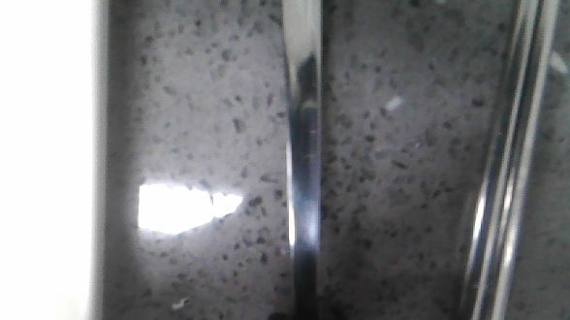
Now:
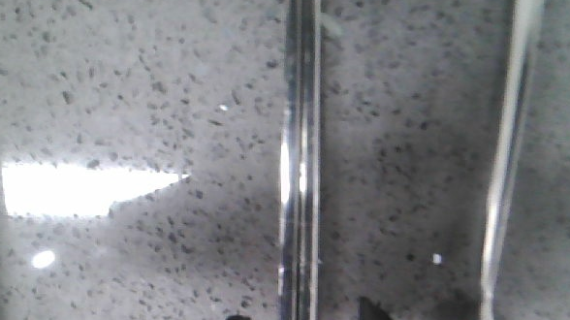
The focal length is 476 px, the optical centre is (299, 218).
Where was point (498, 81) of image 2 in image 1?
out of view
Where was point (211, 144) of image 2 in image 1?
[390, 190]
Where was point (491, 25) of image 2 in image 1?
out of view
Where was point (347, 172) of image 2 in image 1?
[545, 234]
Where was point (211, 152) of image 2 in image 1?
[389, 199]
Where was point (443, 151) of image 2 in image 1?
out of view
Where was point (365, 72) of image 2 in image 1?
out of view
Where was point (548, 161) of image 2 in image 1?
out of view
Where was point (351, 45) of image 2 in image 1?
out of view
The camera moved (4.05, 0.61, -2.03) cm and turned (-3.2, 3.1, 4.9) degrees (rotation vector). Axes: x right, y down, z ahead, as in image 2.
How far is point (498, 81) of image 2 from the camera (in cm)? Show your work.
Match in image 1: out of view, so can't triangulate
Depth by eye ≈ 14.1 cm
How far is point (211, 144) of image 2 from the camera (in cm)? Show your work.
Match in image 1: (390, 190)
Lens distortion: small
Without the rotation = (390, 190) rotated by (3.2, -3.1, -4.9) degrees = (360, 157)
Parallax in x = 360 − 211 = 149 px
Pixels from centre = 360 − 299 = 61 px
Depth = (focal length × move right − pixels from centre × move ahead) / parallax = (476 × 4.05 − 61 × (-2.03)) / 149 = (1927.8 − (-123.83)) / 149 = 2051.63 / 149 = 13.8 cm
